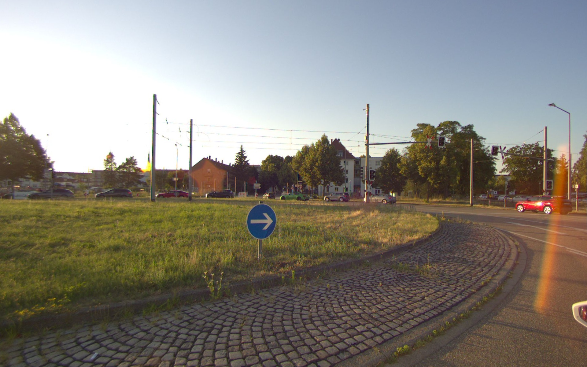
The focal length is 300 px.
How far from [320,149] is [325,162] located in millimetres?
2659

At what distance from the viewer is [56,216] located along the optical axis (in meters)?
9.72

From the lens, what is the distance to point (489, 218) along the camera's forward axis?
53.8 ft

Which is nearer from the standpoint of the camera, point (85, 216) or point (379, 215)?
point (85, 216)

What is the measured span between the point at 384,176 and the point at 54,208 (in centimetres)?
5670

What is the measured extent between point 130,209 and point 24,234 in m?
5.58

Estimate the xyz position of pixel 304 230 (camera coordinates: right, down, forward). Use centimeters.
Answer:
(23, 118, 817)

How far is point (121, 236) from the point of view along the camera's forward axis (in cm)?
642

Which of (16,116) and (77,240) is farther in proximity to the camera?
(16,116)

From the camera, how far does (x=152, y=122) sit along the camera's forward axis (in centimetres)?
2446

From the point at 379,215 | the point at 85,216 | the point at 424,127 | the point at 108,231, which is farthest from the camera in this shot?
the point at 424,127

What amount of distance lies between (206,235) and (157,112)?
21851 mm

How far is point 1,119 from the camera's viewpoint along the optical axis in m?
55.8

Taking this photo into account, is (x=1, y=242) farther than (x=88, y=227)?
No

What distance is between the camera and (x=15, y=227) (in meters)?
7.70

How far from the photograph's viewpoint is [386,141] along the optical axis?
87.9 feet

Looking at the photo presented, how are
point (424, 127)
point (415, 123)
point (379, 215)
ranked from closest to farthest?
point (379, 215), point (424, 127), point (415, 123)

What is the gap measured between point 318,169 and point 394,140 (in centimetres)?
2958

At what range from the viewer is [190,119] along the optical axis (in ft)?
110

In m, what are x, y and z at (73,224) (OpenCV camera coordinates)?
(-6.23, 1.04, 8.42)

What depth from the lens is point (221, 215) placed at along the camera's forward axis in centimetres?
1102

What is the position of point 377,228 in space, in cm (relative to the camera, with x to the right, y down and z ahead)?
(252, 126, 926)

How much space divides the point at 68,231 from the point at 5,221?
354 centimetres
